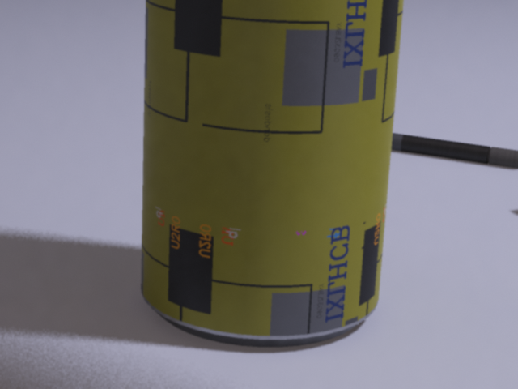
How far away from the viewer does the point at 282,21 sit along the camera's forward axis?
0.259 m

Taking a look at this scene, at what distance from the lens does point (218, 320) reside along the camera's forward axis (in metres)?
0.282

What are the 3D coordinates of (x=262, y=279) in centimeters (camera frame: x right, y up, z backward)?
(0.1, -2.1, -27.7)

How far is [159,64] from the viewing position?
0.277 m

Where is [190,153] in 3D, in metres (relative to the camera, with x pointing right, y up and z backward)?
(-0.017, 0.010, -0.274)

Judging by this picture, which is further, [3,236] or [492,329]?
[3,236]

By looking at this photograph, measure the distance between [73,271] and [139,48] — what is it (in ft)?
1.245

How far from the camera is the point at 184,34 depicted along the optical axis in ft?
0.876

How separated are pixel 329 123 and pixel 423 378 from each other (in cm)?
6.6

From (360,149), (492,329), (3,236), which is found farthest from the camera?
(3,236)

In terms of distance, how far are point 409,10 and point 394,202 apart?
53.5 cm

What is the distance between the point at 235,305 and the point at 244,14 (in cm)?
7.2

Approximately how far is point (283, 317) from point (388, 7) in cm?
8.0

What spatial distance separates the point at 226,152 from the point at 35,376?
0.229ft

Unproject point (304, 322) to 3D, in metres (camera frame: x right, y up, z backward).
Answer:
(0.012, -0.032, -0.283)

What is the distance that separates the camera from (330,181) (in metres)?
0.274

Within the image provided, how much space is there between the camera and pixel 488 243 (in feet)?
1.223

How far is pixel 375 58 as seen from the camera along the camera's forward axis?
0.893 feet

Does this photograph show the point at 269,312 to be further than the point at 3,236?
No

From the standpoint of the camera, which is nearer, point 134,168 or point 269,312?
point 269,312

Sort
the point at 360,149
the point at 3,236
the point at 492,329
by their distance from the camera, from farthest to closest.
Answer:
the point at 3,236 → the point at 492,329 → the point at 360,149

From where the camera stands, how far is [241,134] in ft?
0.877

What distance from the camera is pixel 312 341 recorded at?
289mm
